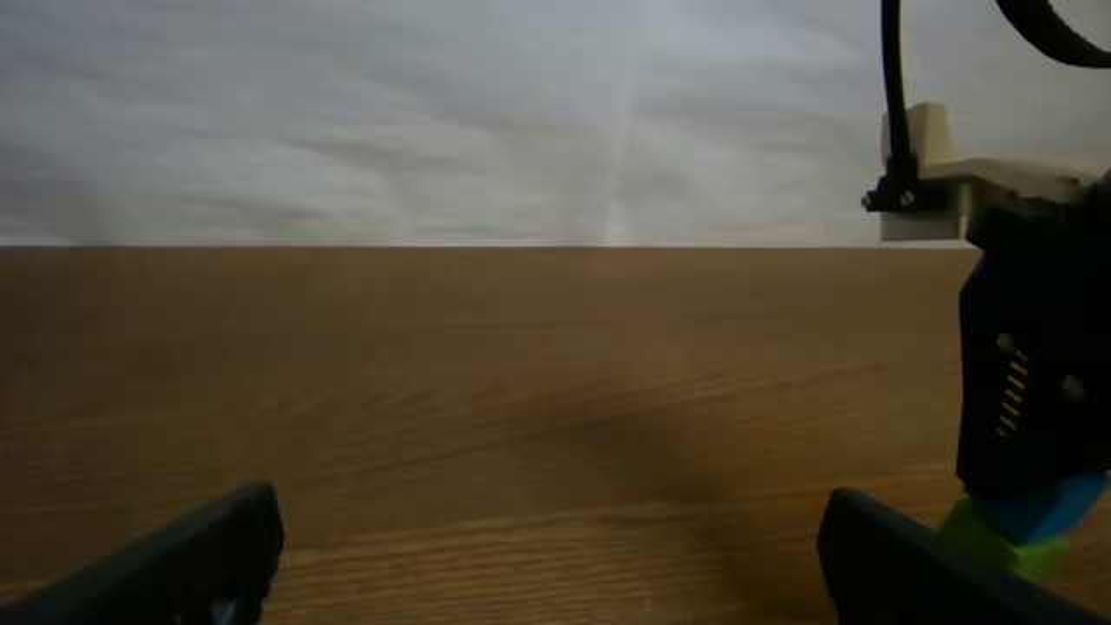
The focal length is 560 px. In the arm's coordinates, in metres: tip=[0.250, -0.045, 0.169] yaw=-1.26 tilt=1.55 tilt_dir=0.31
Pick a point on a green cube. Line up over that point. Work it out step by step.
Green cube: at (1032, 558)
Where the gripper would land: below the image
Error right in the image ≈ 0.194 m
Error up in the image ≈ 0.092 m
Image right, in the arm's axes = (cos(yaw), sin(yaw)) = (cos(-1.26), sin(-1.26)) = (0.306, -0.952)
Image up, in the arm's axes = (-sin(yaw), cos(yaw)) = (0.952, 0.306)
Move = error right × image right + error up × image up = 0.194 × (0.306, -0.952) + 0.092 × (0.952, 0.306) = (0.147, -0.157) m
Target = tip + move = (0.250, -0.045) + (0.147, -0.157) = (0.397, -0.202) m
Distance to move = √(0.147² + (-0.157)²) = 0.215 m
Lined up already (within 0.02 m)? 0.215 ≥ 0.02, so no
